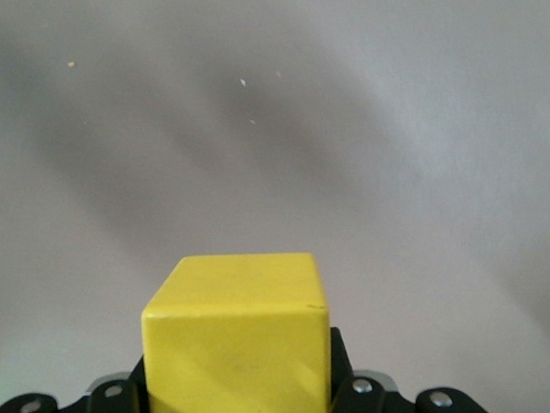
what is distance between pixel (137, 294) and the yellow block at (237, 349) 35.8 centimetres
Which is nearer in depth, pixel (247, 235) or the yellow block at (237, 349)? the yellow block at (237, 349)
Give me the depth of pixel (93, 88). 40.5 centimetres
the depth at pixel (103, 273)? 44.9 centimetres
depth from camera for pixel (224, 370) 11.9 centimetres
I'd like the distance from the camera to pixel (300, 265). 15.3 centimetres
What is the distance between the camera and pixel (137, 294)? 44.7 centimetres
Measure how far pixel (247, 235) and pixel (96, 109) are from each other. 19.0 centimetres
